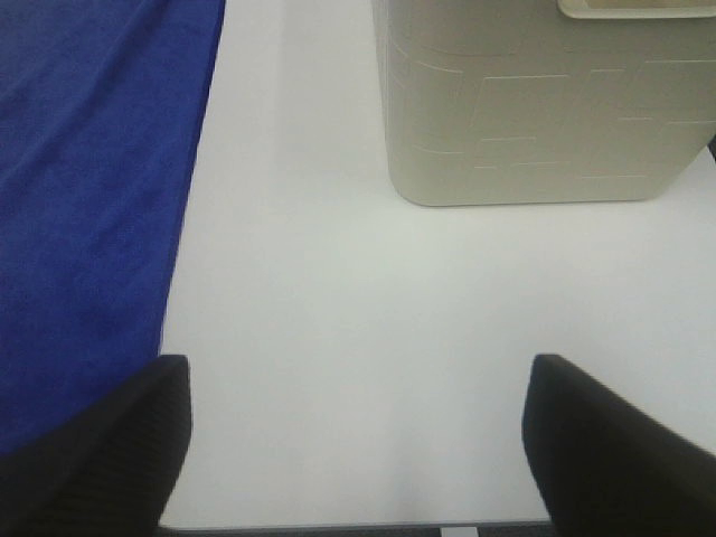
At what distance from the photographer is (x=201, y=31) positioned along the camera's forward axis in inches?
20.86

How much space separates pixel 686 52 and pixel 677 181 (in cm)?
17.1

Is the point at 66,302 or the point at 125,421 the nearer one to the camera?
the point at 125,421

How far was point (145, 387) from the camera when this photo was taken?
0.323ft

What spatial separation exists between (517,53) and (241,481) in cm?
27.4

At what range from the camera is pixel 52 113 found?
18.30 inches

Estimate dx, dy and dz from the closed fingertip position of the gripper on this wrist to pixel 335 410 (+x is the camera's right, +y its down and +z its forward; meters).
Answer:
(-0.014, 0.064, 0.213)

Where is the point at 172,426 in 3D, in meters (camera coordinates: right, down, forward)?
(-0.036, 0.034, 0.108)

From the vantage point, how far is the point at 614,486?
0.086m

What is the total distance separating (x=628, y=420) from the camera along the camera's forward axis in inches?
3.56

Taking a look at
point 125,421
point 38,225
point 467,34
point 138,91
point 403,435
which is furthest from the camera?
point 138,91

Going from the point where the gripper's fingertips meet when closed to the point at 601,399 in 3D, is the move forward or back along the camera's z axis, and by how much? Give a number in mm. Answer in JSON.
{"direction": "back", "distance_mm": 24}

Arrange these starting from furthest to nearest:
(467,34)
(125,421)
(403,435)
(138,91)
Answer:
1. (138,91)
2. (403,435)
3. (467,34)
4. (125,421)

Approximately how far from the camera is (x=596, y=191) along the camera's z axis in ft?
1.346

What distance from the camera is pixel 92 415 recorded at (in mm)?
90

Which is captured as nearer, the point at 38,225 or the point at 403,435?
the point at 403,435

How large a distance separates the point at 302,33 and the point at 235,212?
0.219m

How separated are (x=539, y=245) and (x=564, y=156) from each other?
6.7 cm

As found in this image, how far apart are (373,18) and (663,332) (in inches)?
14.87

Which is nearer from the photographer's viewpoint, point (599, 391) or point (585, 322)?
point (599, 391)

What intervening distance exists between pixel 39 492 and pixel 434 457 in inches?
10.98

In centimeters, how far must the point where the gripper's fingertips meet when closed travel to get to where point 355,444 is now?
21.8

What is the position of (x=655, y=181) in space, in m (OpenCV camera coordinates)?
(0.213, -0.048, 0.405)

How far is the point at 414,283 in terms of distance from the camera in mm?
383

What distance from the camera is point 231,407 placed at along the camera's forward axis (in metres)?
0.333

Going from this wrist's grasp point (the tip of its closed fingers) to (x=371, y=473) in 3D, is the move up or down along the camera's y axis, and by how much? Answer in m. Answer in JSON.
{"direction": "down", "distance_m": 0.094}

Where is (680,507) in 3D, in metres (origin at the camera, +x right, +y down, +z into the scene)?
(0.040, 0.032, 0.069)
